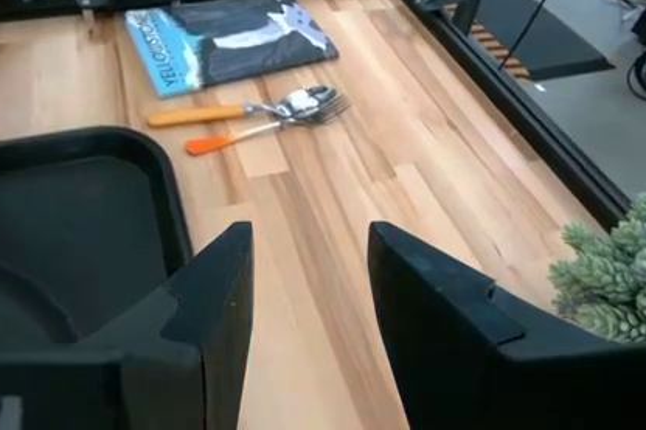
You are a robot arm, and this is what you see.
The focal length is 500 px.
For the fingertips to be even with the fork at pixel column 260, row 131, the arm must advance 0.39 m.
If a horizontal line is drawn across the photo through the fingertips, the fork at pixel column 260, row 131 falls above it.
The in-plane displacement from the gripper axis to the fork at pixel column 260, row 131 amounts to 0.02 m to the left and 0.10 m down.
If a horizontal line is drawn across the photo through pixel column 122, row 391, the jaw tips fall above it.
